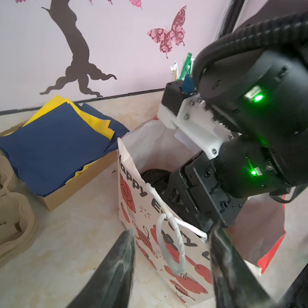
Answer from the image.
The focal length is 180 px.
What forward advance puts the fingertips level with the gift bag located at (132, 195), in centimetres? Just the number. 12.2
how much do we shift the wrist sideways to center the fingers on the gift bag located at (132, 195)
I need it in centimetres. left 4.8
